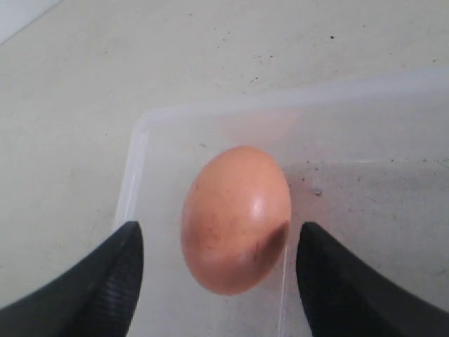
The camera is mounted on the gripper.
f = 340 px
distance from camera to the egg seen at (235, 220) (inches): 5
